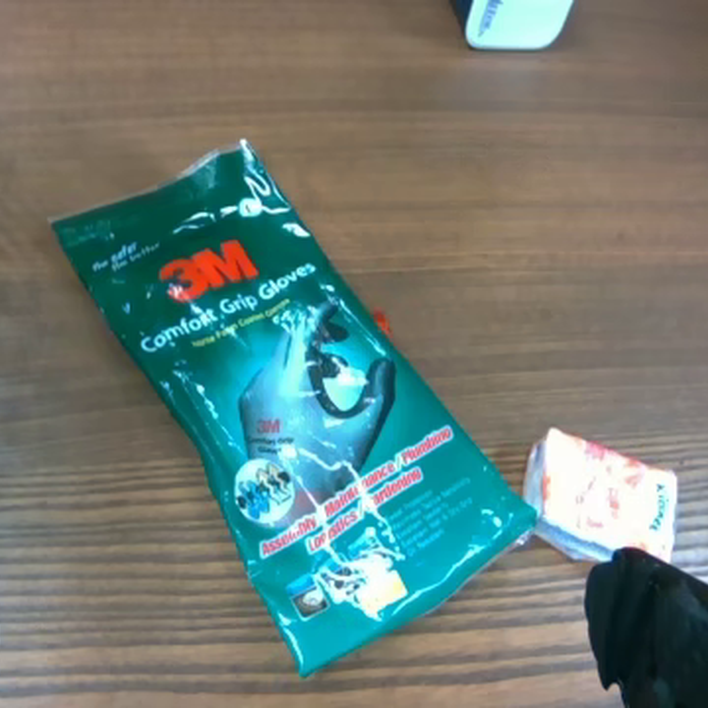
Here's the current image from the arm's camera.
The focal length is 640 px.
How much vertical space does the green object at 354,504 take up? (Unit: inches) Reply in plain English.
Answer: It stands 1.1 inches high.
